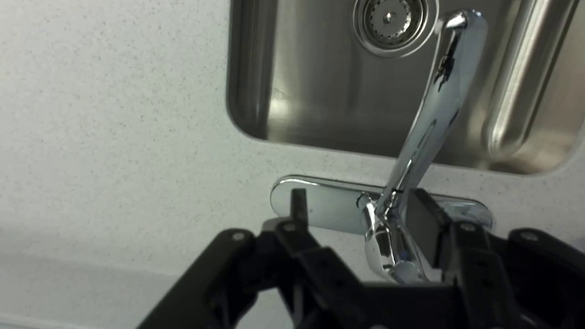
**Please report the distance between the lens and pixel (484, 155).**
Approximately 48.4 cm

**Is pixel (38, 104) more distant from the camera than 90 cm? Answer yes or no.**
No

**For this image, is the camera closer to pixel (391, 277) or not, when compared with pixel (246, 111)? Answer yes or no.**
Yes

